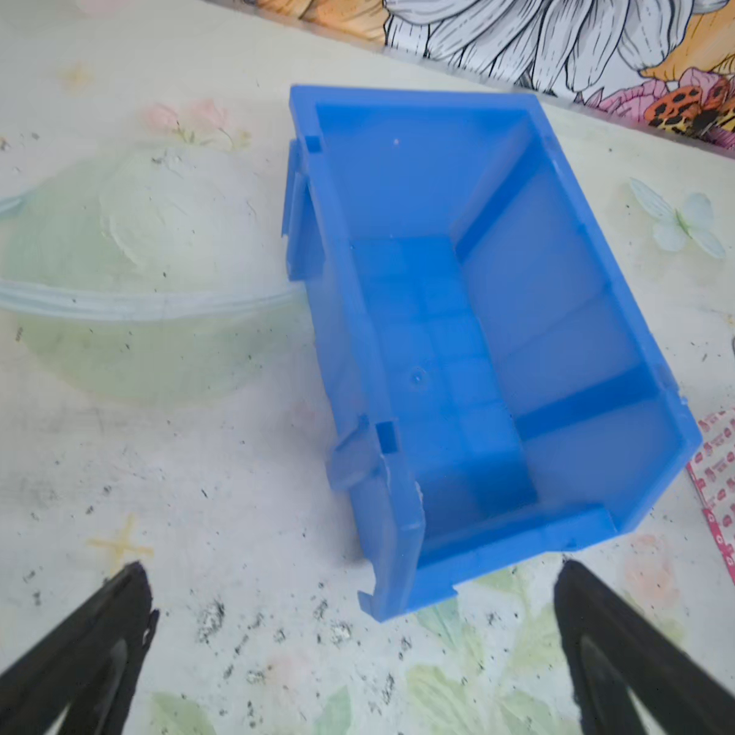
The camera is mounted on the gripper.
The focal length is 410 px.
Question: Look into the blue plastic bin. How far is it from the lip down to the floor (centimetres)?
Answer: 10.9 cm.

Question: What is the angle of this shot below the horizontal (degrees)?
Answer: 65 deg.

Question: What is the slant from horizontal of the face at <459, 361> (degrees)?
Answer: 2 deg.

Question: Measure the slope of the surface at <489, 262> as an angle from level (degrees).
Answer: 88 deg.

